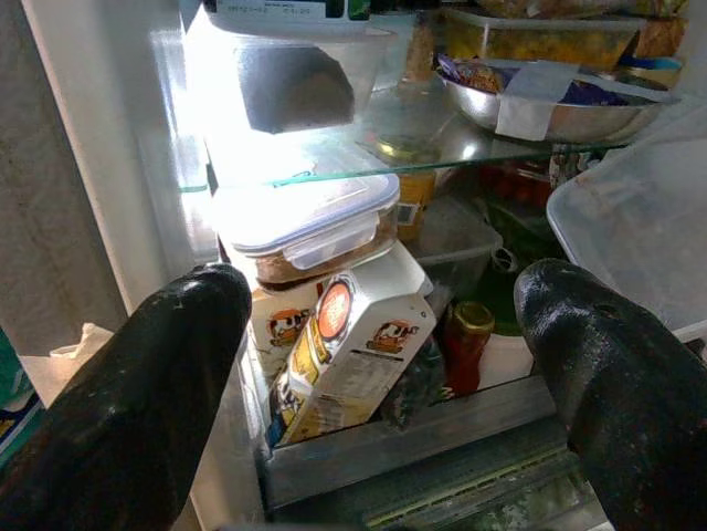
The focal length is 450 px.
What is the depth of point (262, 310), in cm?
40.4
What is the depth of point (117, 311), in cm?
12.5
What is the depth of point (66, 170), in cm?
10.2
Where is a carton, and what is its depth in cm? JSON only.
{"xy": [371, 321], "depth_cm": 33.6}
